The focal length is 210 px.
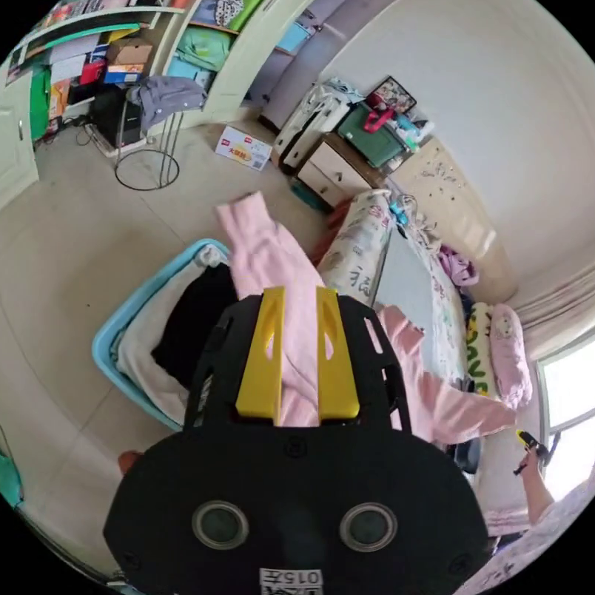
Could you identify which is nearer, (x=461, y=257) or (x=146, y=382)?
(x=146, y=382)

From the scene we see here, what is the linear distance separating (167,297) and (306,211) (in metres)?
1.080

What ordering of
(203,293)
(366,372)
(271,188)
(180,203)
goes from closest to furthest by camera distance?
(366,372) → (203,293) → (180,203) → (271,188)

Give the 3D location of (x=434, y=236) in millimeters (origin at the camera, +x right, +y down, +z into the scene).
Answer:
(991, -431, 1273)

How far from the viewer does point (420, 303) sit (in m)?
0.870

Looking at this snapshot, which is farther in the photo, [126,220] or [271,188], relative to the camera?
[271,188]

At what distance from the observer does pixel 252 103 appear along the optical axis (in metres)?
1.288

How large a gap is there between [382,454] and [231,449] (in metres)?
0.041

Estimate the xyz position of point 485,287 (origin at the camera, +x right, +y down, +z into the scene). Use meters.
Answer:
(1.827, -0.069, 1.530)

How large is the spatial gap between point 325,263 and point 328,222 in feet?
1.986

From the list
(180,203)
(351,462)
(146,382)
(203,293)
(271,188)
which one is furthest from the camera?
(271,188)

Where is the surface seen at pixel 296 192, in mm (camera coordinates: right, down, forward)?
(-9, -720, 1324)

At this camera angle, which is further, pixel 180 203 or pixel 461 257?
pixel 461 257

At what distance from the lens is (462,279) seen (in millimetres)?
1383

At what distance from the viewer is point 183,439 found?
4.8 cm

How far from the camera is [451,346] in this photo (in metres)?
0.948

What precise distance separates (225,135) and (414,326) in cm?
140.4

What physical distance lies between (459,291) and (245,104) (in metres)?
2.422

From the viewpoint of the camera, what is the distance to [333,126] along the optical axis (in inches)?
43.26

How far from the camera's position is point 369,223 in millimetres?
888

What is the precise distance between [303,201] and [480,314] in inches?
63.06

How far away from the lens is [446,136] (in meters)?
1.014

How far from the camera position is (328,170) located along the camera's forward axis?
1.168 m
